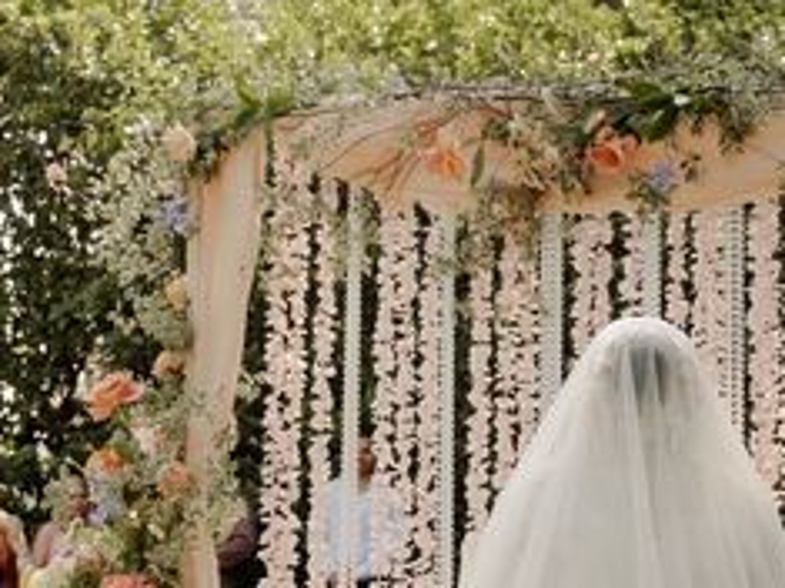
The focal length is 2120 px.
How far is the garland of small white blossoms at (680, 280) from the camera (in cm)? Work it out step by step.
Endpoints: (675, 212), (678, 329)
Actual size ≈ 37.6 cm
Size in pixels = sqrt((678 - 675)^2 + (329 - 212)^2) = 117 px
Depth = focal length * actual size / size in pixels = 2120 * 37.6 / 117 = 681.3 cm
